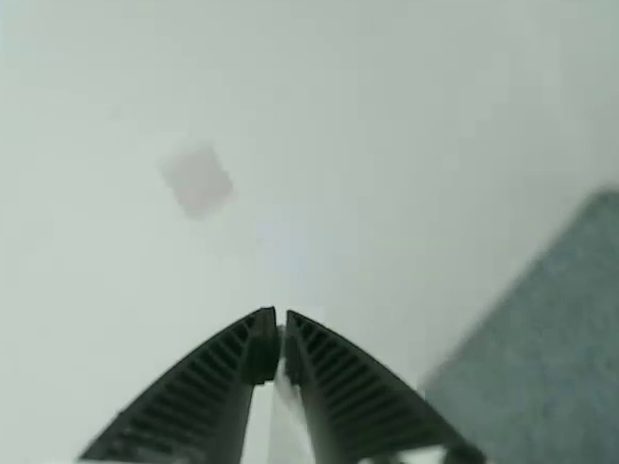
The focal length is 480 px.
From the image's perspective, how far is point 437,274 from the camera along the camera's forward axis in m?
0.589

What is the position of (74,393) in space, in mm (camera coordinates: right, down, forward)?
(-199, 137, 401)

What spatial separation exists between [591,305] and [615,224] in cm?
16.3

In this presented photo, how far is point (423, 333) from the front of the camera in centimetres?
59.3

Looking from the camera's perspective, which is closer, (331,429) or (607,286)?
(331,429)

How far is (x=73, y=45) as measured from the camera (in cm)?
36.3

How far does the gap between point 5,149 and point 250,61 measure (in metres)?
0.210

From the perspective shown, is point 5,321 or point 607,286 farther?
point 607,286

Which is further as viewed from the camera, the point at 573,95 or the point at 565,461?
the point at 573,95

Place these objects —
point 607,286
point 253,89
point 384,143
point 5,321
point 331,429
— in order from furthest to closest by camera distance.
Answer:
point 607,286
point 384,143
point 253,89
point 5,321
point 331,429

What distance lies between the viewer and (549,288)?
0.657m

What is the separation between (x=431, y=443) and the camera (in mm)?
82

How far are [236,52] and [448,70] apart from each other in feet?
0.823

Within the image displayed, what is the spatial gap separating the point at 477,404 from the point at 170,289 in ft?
1.243

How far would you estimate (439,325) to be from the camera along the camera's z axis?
1.989 ft

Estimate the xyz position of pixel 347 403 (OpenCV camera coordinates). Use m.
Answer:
(0.008, 0.034, 0.094)

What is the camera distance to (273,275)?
1.529ft

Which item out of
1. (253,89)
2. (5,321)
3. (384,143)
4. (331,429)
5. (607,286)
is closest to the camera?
(331,429)

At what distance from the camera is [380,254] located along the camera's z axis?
537 mm

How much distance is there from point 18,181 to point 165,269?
13.2cm

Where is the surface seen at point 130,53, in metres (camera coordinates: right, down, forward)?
(-0.143, -0.143, 0.383)

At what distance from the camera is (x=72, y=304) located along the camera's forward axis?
393 millimetres

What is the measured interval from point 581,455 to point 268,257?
0.347m
